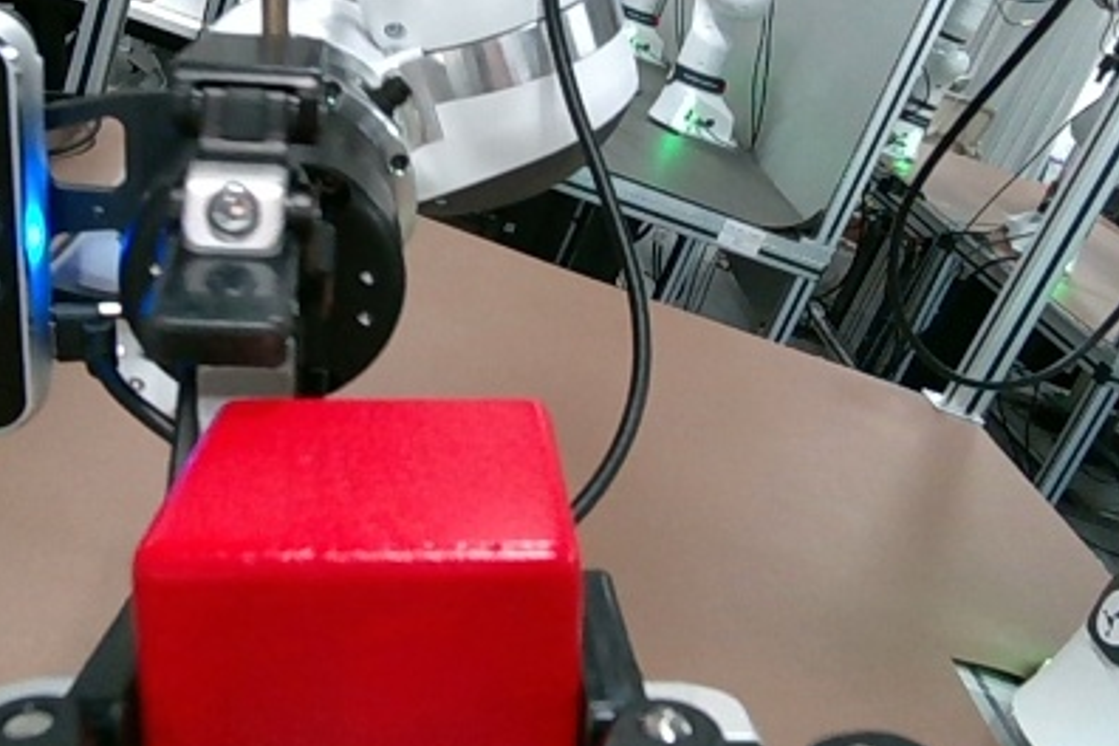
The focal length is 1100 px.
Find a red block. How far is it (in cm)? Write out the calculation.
Location: (357, 569)
Opposite edges: (137, 640), (580, 640)
Apparent size = 580 - 137 = 443 px
Physical size ~ 4.8 cm
Distance = focal length * physical size / apparent size = 1100 * 4.8 / 443 = 11.9 cm
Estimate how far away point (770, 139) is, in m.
2.67
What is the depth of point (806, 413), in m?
1.24
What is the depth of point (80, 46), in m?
1.33
